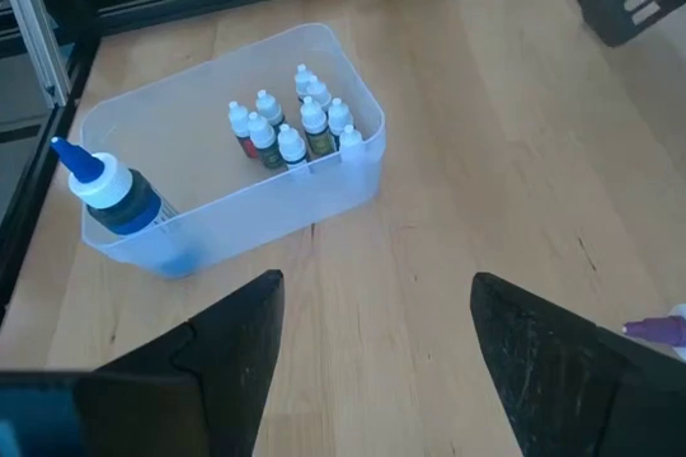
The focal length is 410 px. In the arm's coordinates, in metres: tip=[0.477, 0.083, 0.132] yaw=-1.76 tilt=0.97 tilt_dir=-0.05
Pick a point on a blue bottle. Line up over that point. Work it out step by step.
Blue bottle: pixel (120, 201)
Where the gripper would land: (408, 401)
Offset right in the image ≈ -0.139 m
Offset up in the image ≈ 0.087 m
Image right, in the arm's axes = (cos(yaw), sin(yaw)) = (cos(-1.76), sin(-1.76)) = (-0.188, -0.982)
Image up, in the arm's axes = (-sin(yaw), cos(yaw)) = (0.982, -0.188)
Move = offset right · image right + offset up · image up = -0.139 · (-0.188, -0.982) + 0.087 · (0.982, -0.188) = (0.112, 0.120) m
Target = tip + move = (0.477, 0.083) + (0.112, 0.120) = (0.589, 0.203) m
Distance to move = √(0.112² + 0.120²) = 0.164 m
Already lined up (within 0.02 m)? 0.164 ≥ 0.02, so no
